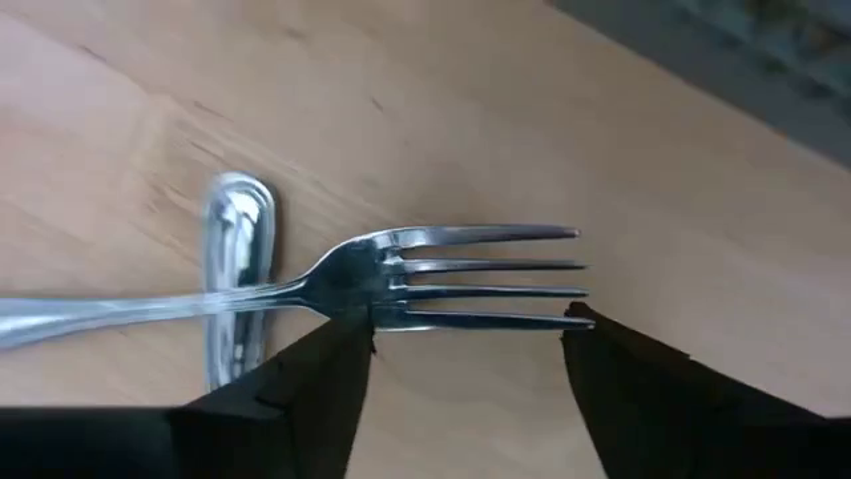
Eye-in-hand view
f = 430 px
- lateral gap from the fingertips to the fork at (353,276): 0.030 m left
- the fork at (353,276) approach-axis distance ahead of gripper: 0.007 m
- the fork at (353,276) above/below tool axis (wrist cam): 0.007 m up
